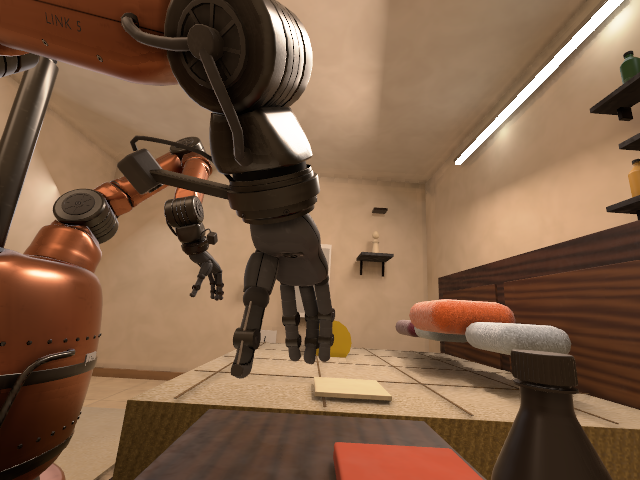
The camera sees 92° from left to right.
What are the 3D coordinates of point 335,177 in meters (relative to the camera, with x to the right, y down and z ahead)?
(0.215, -0.866, 4.283)

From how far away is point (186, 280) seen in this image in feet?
12.768

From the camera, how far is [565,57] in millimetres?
1850

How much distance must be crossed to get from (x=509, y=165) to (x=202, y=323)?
11.802 ft

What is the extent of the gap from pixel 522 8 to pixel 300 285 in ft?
8.103

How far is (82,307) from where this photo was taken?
0.579 metres

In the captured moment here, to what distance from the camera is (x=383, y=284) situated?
395.9 cm

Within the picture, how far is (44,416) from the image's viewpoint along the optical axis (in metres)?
0.506

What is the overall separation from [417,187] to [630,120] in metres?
2.805

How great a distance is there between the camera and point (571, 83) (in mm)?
1867

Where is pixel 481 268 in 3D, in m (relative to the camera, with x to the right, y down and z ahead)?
(1.233, 0.218, 2.360)

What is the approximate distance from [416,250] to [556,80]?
240.5 cm

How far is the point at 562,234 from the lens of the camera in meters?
1.859

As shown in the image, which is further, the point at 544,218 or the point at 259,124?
the point at 544,218

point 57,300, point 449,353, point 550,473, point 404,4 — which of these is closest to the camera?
point 550,473

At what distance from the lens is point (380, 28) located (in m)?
2.047

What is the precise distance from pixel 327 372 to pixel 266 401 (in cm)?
62.0

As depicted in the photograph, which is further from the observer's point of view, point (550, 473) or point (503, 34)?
point (503, 34)

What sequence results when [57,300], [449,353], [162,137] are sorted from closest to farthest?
[57,300] < [449,353] < [162,137]

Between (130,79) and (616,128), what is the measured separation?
7.107ft

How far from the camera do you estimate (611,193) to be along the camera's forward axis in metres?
1.566

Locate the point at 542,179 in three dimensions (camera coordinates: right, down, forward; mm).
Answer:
(1480, -402, 2056)

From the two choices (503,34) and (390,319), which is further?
(390,319)
